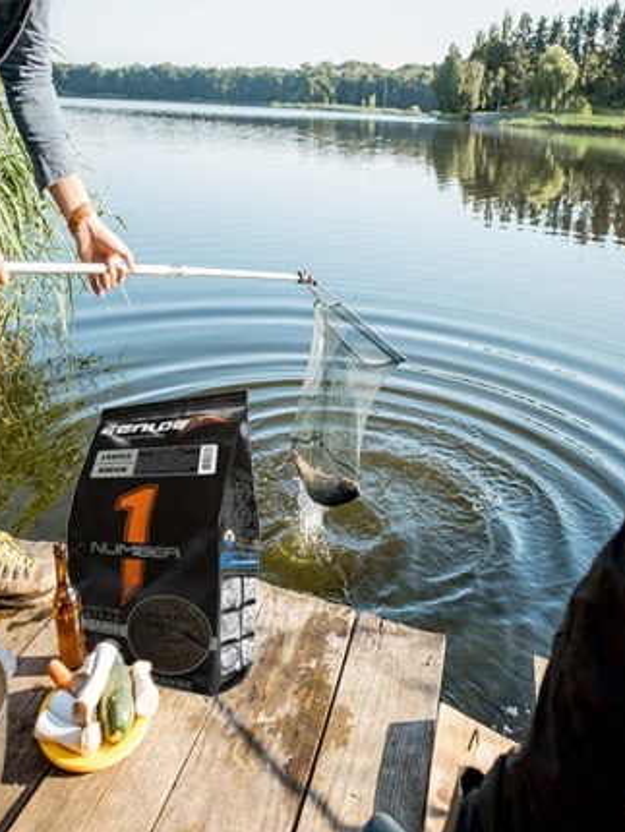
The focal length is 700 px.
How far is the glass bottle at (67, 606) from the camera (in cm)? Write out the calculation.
Opposite edges: (59, 542), (75, 671)
True size ≈ 34.7 cm
Apparent size = √((75 − 59)² + (671 − 542)²) = 130 px
Distance from the camera = focal length × true size ÷ apparent size = 700 × 34.7 ÷ 130 = 186.8 cm
